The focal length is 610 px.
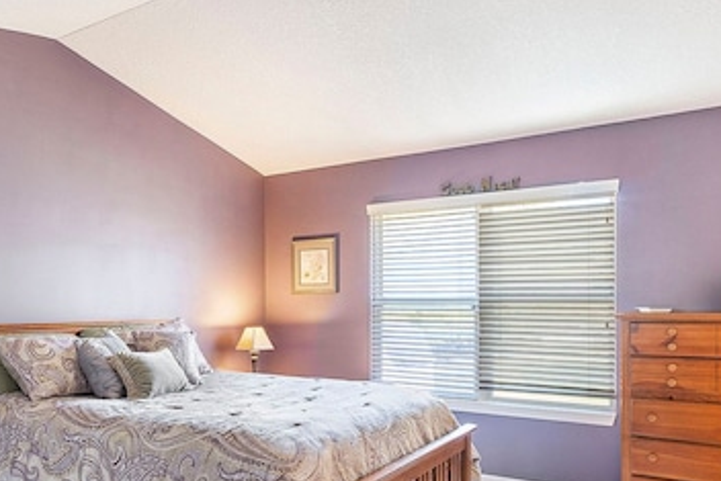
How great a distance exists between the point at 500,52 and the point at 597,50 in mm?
460

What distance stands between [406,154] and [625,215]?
1.58 meters

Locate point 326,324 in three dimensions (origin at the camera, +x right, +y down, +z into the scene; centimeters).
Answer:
(-29, 70, 495)

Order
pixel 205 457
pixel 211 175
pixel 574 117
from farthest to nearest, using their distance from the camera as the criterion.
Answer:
pixel 211 175
pixel 574 117
pixel 205 457

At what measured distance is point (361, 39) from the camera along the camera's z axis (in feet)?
11.0

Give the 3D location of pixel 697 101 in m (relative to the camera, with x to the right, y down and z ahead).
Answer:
(1.88, -0.76, 3.70)

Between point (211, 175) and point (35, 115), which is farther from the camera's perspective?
point (211, 175)

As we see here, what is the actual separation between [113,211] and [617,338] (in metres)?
3.31

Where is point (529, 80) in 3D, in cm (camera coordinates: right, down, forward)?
(91, -86, 356)

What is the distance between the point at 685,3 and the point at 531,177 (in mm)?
1520

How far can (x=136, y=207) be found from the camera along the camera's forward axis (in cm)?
413

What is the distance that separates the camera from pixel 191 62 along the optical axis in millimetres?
3739

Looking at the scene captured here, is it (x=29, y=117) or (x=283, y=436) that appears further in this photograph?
(x=29, y=117)

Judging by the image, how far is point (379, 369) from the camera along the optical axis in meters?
4.74

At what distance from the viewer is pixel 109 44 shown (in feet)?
11.9

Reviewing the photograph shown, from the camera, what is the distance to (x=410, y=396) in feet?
9.77

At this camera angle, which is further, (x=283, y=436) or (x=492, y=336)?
(x=492, y=336)

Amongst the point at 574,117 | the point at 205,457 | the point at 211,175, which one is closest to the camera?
the point at 205,457

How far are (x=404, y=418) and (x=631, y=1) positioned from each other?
2074 mm

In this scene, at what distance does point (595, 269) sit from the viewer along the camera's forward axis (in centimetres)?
402

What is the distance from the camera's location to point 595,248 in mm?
4028

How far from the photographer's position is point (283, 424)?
7.15ft

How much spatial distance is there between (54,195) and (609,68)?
10.5 feet
